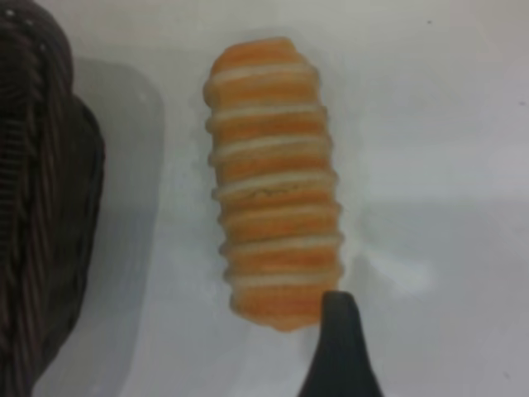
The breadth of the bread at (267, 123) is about 6.2 centimetres.
